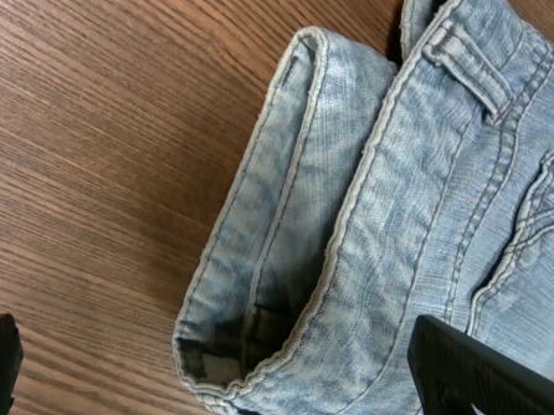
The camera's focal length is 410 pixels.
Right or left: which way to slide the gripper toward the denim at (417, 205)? Right.
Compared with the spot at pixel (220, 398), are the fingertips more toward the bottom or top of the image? Top.
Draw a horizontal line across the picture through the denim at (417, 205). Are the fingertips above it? No.
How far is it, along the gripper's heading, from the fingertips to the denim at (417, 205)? 2.1 inches.
